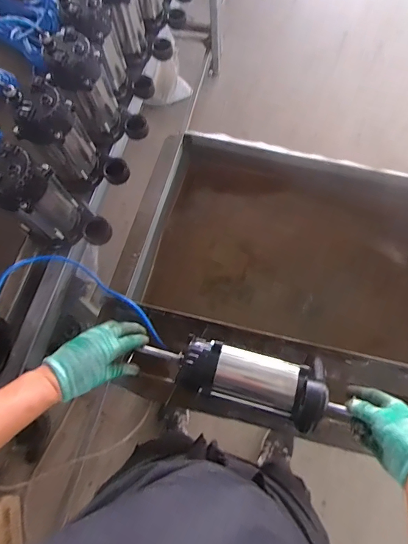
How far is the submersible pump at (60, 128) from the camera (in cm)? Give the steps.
Endpoints: (32, 83), (121, 183)
Physical size ≈ 26.7 cm
Size in the image = √((121 − 32)² + (183 − 83)²) = 134 px
Focal length ≈ 350 px
Depth = focal length × physical size ÷ size in the image = 350 × 26.7 ÷ 134 = 69.7 cm
